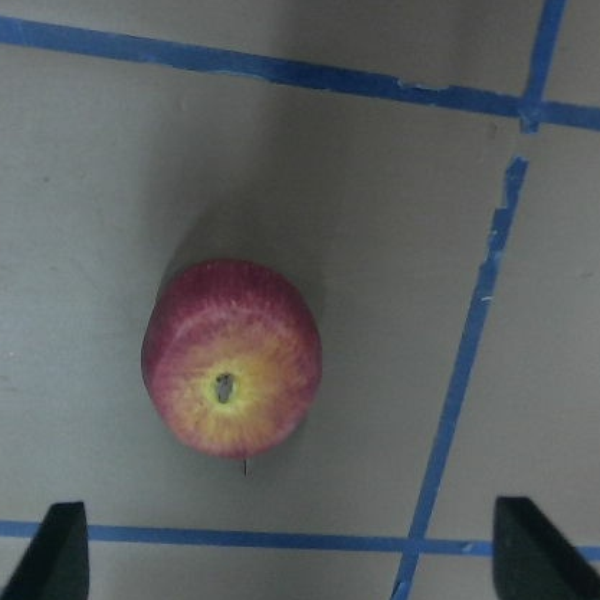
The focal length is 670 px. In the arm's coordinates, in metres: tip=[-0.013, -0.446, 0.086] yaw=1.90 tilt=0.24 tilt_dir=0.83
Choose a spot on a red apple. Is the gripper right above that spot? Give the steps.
Red apple: pixel (232, 340)
Spot straight below the gripper: (238, 348)
Offset right in the image: about -0.002 m
Offset up in the image: about 0.003 m
Image right, in the arm's axes = (cos(yaw), sin(yaw)) = (cos(1.90), sin(1.90)) = (-0.323, 0.946)
Image up, in the arm's axes = (-sin(yaw), cos(yaw)) = (-0.946, -0.323)
Move = offset right * image right + offset up * image up = -0.002 * (-0.323, 0.946) + 0.003 * (-0.946, -0.323) = (-0.002, -0.003) m
Goal = tip + move = (-0.013, -0.446) + (-0.002, -0.003) = (-0.015, -0.449) m
Distance to move = sqrt((-0.002)^2 + (-0.003)^2) = 0.004 m
Lined up (within 0.02 m)? 0.004 < 0.02, so yes
